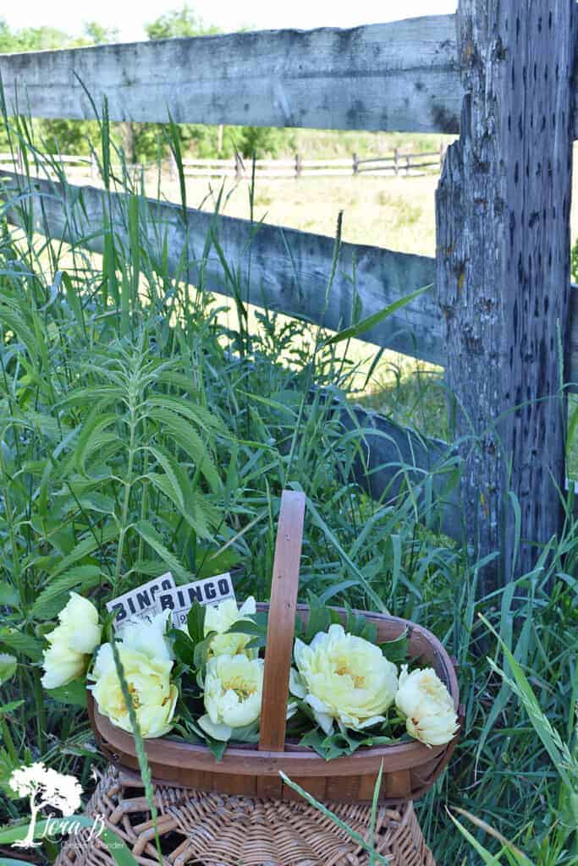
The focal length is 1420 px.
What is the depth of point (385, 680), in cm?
154.1
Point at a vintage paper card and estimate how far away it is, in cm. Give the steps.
Location: (194, 594)
Opposite edges: (160, 610), (232, 582)
Size in pixels = √((232 - 160)² + (610 - 582)²) = 77 px
Real size ≈ 9.3 cm
Distance from the camera = focal length × real size / size in pixels = 1420 × 9.3 / 77 = 171.5 cm
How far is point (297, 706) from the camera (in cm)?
159.1
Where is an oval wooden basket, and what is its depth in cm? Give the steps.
Location: (273, 746)
Opposite edges: (114, 764), (453, 668)
Size in pixels = √((453 - 114)² + (764 - 668)²) = 352 px
Real size ≈ 37.1 cm
Distance from the camera = focal length × real size / size in pixels = 1420 × 37.1 / 352 = 149.7 cm
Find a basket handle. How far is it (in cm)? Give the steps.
Location: (283, 620)
Opposite edges: (269, 750), (293, 493)
Size in pixels = √((293 - 269)² + (750 - 493)²) = 258 px
Real size ≈ 26.7 cm
Distance from the camera = focal length × real size / size in pixels = 1420 × 26.7 / 258 = 147.0 cm
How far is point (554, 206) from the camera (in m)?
2.351
